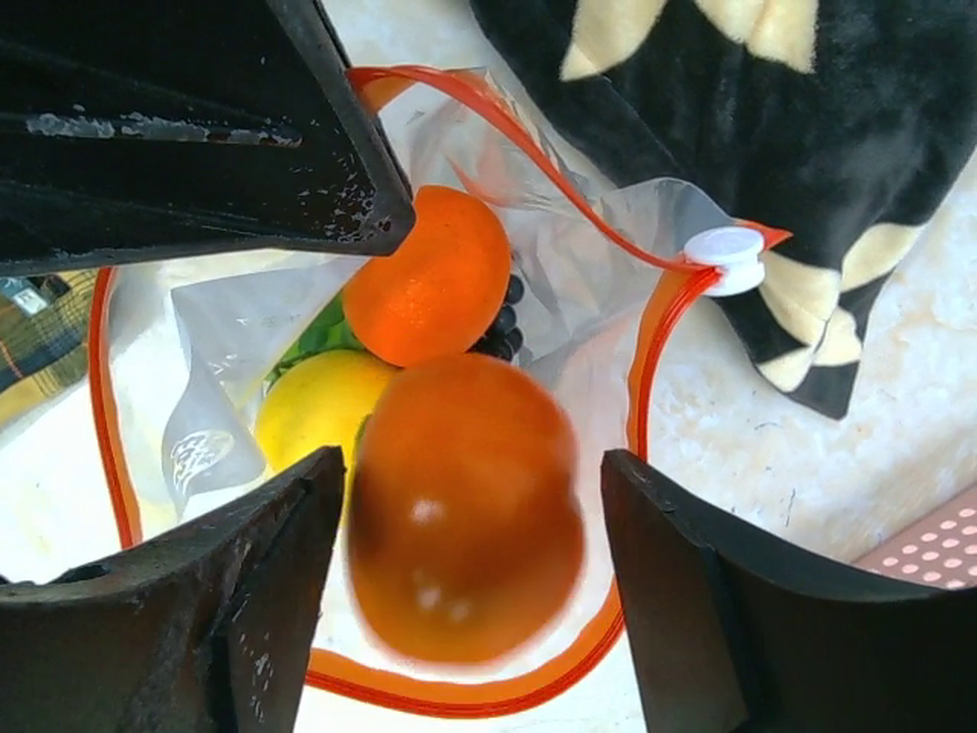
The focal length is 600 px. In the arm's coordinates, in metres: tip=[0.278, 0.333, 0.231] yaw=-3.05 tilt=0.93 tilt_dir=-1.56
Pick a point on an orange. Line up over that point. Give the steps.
Orange: at (466, 535)
Where the gripper would land: (473, 452)
Error right in the picture ≈ -0.003 m
Error up in the picture ≈ -0.017 m
Picture right, in the arm's axes = (cos(yaw), sin(yaw)) = (cos(-3.05), sin(-3.05)) = (-0.996, -0.091)
Picture up, in the arm's axes = (-sin(yaw), cos(yaw)) = (0.091, -0.996)
Move = error right × picture right + error up × picture up = -0.003 × (-0.996, -0.091) + (-0.017) × (0.091, -0.996) = (0.001, 0.017) m
New position = tip + move = (0.278, 0.333) + (0.001, 0.017) = (0.279, 0.350) m
Distance to move = √(0.001² + 0.017²) = 0.017 m
Lined up before moving (within 0.02 m)? 0.017 < 0.02, so yes
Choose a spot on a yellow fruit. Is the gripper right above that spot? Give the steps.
Yellow fruit: at (316, 405)
Where the gripper would land: (473, 452)
Error right in the picture ≈ -0.055 m
Error up in the picture ≈ 0.012 m
Picture right, in the arm's axes = (cos(yaw), sin(yaw)) = (cos(-3.05), sin(-3.05)) = (-0.996, -0.091)
Picture up, in the arm's axes = (-sin(yaw), cos(yaw)) = (0.091, -0.996)
Move = error right × picture right + error up × picture up = -0.055 × (-0.996, -0.091) + 0.012 × (0.091, -0.996) = (0.056, -0.007) m
New position = tip + move = (0.278, 0.333) + (0.056, -0.007) = (0.334, 0.326) m
Distance to move = √(0.056² + (-0.007)²) = 0.056 m
Lined up (within 0.02 m)? 0.056 ≥ 0.02, so no
